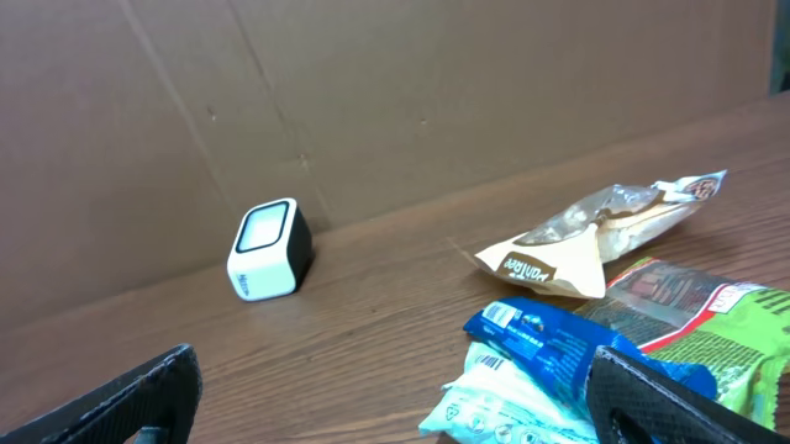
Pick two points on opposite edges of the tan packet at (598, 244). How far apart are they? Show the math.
True span ≈ 17.3 cm
Edges: (521, 284), (719, 182)
Apparent span = sqrt((719 - 521)^2 + (284 - 182)^2) = 223 px
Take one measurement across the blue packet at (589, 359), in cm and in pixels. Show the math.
True span ≈ 4.9 cm
Edges: (571, 407), (603, 326)
Apparent span = sqrt((603 - 571)^2 + (407 - 326)^2) = 87 px
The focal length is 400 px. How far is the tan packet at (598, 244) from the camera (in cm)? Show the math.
Depth = focal length * true span / apparent span = 400 * 17.3 / 223 = 31.0 cm
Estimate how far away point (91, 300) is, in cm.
75.0
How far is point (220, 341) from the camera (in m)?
0.48
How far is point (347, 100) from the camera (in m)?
0.59
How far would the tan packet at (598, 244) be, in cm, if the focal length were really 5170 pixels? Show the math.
Depth = focal length * true span / apparent span = 5170 * 17.3 / 223 = 401.1 cm
